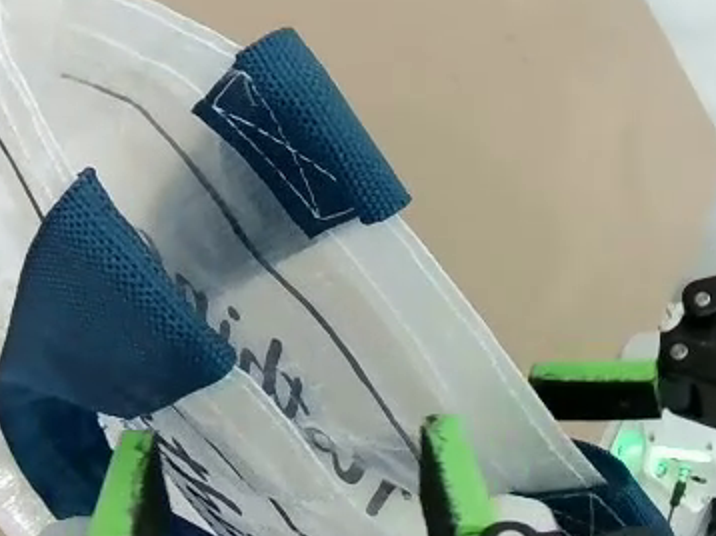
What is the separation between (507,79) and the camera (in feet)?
1.749

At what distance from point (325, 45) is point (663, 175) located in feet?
1.222

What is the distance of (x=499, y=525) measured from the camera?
105 mm

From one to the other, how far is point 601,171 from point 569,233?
0.257 ft

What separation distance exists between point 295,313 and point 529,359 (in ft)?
1.285

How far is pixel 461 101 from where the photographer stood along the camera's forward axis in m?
0.501

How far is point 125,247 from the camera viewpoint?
4.40 inches

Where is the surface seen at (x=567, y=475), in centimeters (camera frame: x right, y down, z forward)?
(4.8, 4.7, 15.7)

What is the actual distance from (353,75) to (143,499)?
0.373 meters

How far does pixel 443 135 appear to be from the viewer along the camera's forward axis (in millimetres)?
486

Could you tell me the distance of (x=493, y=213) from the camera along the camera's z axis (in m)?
0.503

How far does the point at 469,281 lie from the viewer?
482mm

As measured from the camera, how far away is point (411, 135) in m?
0.470

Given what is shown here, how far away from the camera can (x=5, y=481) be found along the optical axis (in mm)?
306

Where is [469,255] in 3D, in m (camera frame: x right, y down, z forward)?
(0.075, -0.009, 0.485)

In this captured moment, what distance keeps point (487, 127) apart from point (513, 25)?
103mm

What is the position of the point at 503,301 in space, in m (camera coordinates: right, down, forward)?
(0.102, 0.023, 0.497)
